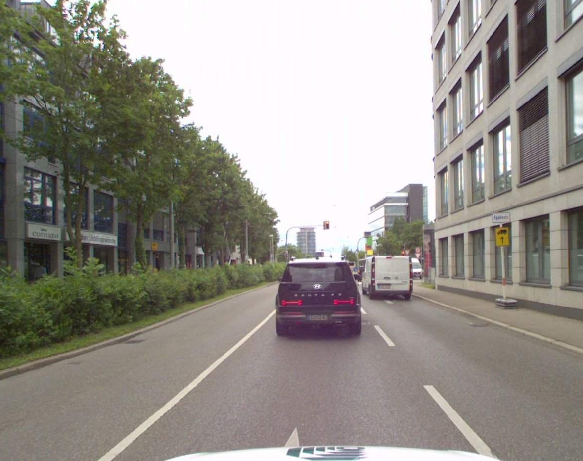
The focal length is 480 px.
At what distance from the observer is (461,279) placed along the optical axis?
70.5ft

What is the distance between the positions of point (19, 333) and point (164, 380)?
3.75m

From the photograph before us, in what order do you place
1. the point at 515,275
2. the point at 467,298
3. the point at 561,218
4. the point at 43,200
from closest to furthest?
the point at 561,218, the point at 515,275, the point at 467,298, the point at 43,200

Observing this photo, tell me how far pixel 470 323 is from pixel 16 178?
22.8m

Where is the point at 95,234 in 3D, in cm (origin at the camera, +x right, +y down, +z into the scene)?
(-1279, 39, 3258)

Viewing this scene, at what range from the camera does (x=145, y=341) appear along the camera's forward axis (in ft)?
35.7

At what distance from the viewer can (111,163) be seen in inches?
925

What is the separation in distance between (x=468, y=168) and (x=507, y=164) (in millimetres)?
3959

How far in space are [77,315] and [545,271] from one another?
13605 millimetres

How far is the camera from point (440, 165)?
83.4 ft

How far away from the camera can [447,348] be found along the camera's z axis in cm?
850

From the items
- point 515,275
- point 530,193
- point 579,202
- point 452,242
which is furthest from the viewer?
point 452,242

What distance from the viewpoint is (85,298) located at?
10705 mm

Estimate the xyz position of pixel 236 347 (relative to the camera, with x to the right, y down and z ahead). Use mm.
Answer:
(-1039, 2244, 9185)

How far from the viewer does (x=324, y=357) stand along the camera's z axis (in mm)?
7850

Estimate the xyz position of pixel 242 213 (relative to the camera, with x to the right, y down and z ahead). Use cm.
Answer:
(-519, -177, 5299)

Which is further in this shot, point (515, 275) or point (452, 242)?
point (452, 242)

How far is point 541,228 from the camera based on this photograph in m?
14.7

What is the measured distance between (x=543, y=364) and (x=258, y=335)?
19.2 feet

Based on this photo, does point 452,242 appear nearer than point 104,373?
No

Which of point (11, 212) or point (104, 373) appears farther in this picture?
point (11, 212)

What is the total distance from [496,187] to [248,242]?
54.9 meters

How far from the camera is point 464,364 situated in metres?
7.02
